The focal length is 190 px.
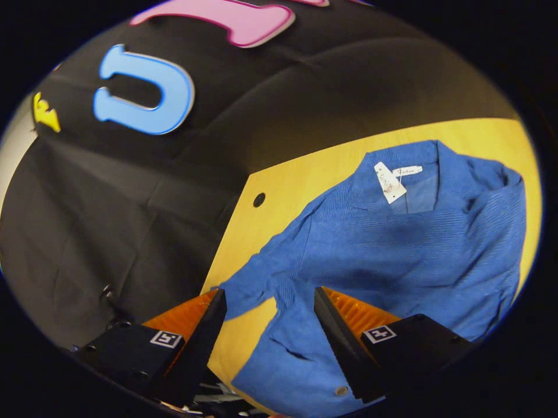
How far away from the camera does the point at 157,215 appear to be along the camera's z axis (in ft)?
2.486

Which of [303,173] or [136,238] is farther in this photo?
[136,238]

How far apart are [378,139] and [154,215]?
0.937 m

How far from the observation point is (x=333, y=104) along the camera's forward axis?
0.912 ft

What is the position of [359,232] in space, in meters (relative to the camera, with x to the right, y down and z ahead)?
(0.133, 0.042, 0.283)

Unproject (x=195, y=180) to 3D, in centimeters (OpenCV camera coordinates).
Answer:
(-34.5, -13.9, 71.4)

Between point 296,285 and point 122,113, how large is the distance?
63.6cm

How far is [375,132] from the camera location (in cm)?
33.0

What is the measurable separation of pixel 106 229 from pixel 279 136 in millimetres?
955

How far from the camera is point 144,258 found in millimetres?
792

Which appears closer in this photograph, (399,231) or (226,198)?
(399,231)

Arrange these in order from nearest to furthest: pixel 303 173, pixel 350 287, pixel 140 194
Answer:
pixel 350 287 → pixel 303 173 → pixel 140 194

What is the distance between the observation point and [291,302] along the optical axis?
0.306 m

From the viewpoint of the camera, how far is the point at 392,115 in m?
0.261

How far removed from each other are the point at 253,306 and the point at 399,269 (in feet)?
1.018

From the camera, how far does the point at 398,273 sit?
0.198 meters

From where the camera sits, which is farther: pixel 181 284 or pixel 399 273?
pixel 181 284

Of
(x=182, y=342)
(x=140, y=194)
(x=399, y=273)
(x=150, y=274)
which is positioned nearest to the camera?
(x=182, y=342)

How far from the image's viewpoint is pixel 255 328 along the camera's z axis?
1.083ft

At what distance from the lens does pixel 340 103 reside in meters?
0.271

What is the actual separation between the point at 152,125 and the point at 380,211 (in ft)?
1.865

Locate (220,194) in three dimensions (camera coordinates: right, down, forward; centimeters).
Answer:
(-26.0, -7.3, 79.4)

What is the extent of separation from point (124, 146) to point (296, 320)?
77.5 cm
